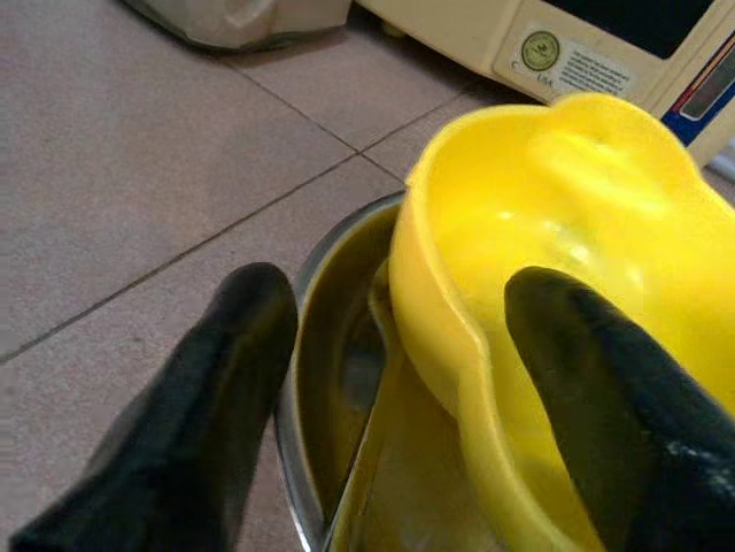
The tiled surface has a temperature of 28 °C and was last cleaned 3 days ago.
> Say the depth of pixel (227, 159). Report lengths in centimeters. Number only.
18.7
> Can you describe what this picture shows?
Two dark gripper fingers are around the edge of a yellow container that sits in a round metal dish with a spoon, on a tiled surface with a cream-coloured appliance behind.
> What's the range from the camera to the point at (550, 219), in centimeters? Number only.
15.8
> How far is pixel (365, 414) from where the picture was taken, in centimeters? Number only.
12.1
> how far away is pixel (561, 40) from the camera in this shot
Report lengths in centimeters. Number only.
22.1
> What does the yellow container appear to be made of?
It looks like it is made of plastic.
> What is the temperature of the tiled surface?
The tiled surface is at 28 °C.
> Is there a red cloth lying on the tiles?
No, there isn't.
